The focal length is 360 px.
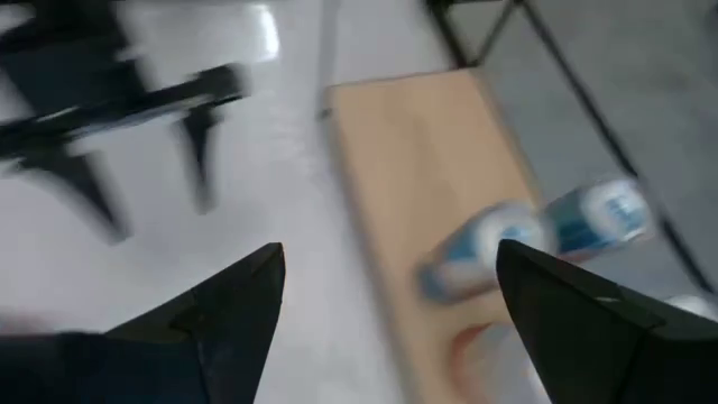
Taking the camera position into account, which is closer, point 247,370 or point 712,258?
point 247,370

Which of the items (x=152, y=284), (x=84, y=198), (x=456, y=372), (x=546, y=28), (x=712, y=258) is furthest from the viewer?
(x=546, y=28)

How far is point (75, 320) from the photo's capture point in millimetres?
330

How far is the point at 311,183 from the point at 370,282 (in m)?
0.129

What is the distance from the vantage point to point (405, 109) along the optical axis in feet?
1.367

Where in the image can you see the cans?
[539,242]

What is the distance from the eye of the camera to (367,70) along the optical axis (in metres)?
0.495

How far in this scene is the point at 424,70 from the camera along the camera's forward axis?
508 mm

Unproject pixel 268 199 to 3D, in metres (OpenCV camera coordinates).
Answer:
(-0.098, -0.002, 0.403)

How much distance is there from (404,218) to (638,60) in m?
2.010

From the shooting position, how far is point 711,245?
1371 millimetres

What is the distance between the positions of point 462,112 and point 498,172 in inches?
3.26

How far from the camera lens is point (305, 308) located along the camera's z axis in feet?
1.194

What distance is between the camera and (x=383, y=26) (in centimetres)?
53.2

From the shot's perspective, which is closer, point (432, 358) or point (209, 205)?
point (432, 358)

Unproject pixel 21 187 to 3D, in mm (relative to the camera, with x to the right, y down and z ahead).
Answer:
(-343, -13, 369)

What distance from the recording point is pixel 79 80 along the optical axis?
20.2cm

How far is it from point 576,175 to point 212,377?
1.603m
